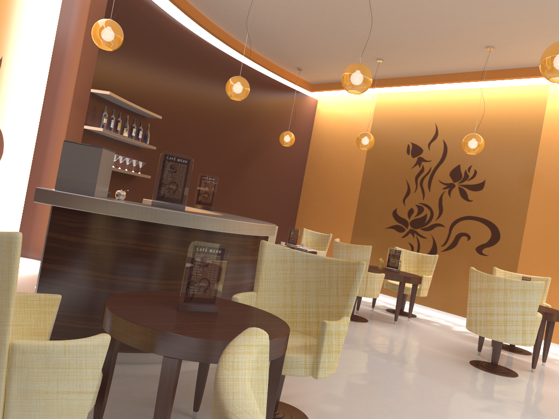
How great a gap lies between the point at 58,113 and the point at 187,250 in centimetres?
423

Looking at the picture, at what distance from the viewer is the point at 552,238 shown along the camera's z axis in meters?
7.03

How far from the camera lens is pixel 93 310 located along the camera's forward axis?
10.6 feet

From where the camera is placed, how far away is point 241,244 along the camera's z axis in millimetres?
3865

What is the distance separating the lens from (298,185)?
10456 millimetres

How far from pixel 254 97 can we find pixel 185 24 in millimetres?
2034

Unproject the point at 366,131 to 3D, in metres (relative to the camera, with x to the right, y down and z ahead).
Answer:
(1.71, -1.55, 9.57)

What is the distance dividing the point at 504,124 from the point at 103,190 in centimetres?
659

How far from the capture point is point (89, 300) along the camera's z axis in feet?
10.5

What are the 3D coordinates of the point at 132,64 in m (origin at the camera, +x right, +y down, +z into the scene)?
(-1.98, -1.96, 6.54)

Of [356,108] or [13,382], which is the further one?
[356,108]

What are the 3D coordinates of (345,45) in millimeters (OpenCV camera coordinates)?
(1040, -2581, 7592)

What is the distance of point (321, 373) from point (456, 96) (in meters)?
6.95

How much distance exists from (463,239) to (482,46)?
302 centimetres

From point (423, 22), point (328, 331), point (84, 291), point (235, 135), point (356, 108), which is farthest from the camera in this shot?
point (356, 108)

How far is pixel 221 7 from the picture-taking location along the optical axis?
277 inches

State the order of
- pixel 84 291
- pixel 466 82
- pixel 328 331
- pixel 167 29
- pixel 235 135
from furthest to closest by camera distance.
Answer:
pixel 235 135 → pixel 466 82 → pixel 167 29 → pixel 84 291 → pixel 328 331

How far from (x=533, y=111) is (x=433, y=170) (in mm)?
1797

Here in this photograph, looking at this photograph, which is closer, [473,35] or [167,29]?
[473,35]

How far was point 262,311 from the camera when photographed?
2.59 metres

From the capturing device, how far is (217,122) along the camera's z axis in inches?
335

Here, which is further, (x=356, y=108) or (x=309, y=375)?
(x=356, y=108)

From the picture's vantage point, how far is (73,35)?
6.61 meters
